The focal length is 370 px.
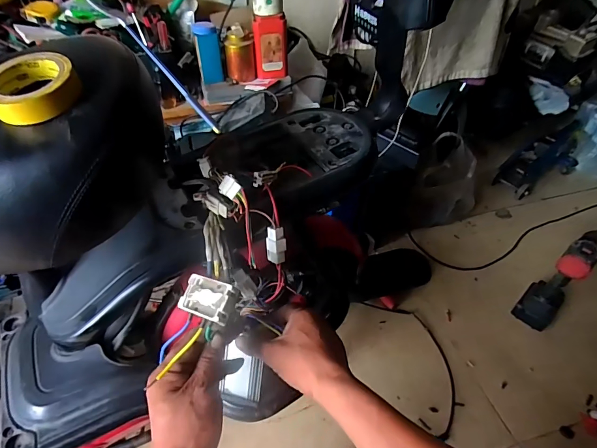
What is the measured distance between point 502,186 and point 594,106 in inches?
16.31

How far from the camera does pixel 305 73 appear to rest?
3.641 feet

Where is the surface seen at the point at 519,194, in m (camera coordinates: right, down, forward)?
(0.717, -0.097, 1.276)

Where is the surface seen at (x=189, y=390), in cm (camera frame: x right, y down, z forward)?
(-10.3, 15.5, 34.3)

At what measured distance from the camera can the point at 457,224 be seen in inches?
48.06

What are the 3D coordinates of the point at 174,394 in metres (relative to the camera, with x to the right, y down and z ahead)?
(-0.116, 0.159, 0.340)

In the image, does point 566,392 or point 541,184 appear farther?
point 541,184

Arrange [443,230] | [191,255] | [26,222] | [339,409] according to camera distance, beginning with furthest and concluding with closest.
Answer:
[443,230], [191,255], [339,409], [26,222]

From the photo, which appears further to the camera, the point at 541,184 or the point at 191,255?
the point at 541,184

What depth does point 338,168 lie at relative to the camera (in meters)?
0.464

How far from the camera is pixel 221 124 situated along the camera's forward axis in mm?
906

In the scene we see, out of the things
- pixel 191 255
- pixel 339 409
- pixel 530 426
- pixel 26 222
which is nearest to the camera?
pixel 26 222

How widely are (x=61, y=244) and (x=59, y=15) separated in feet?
2.742

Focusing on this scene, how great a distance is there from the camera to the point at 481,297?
1017mm

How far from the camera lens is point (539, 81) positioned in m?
1.120

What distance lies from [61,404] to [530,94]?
1.341 metres

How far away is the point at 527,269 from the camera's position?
1098 millimetres

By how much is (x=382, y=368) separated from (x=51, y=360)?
0.697m

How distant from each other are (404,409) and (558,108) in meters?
0.910

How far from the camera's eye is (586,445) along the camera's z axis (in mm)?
791

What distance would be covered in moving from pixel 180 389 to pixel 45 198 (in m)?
0.208

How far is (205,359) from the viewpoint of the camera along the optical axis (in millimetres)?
378
